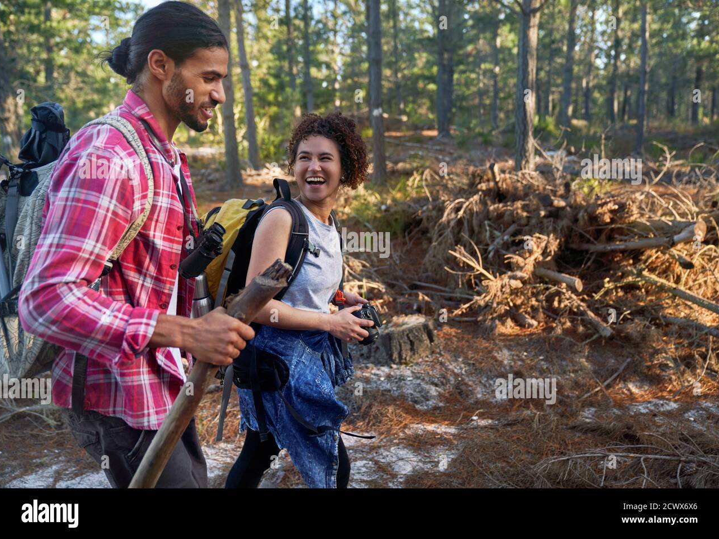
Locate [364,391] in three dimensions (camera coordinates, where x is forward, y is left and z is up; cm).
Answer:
(484, -5, -111)

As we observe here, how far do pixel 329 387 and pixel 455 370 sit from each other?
3130mm

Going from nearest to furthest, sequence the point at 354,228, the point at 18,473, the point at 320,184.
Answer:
the point at 320,184 → the point at 18,473 → the point at 354,228

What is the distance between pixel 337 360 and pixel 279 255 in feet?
2.19

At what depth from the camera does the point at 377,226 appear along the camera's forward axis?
820 cm

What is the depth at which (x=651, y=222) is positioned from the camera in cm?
601

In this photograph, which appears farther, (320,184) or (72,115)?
(72,115)

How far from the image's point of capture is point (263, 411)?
225 centimetres

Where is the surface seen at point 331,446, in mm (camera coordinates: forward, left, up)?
(2244, 117, -743)

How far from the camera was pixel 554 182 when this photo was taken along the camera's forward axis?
6.80 meters

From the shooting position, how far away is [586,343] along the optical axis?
5480 millimetres

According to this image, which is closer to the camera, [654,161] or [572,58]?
[654,161]

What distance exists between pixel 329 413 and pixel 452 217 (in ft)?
16.0

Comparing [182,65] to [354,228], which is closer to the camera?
[182,65]

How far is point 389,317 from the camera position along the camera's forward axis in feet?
19.5

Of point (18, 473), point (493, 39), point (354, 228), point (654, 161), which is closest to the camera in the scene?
point (18, 473)

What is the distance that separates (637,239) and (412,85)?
28.4 meters

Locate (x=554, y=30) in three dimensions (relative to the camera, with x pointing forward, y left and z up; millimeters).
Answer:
(32750, -11934, 14644)

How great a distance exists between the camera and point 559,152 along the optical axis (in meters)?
7.02

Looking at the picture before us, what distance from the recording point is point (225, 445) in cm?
420

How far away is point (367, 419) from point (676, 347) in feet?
10.5

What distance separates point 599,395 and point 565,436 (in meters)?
0.95

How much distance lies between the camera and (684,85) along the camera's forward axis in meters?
33.1
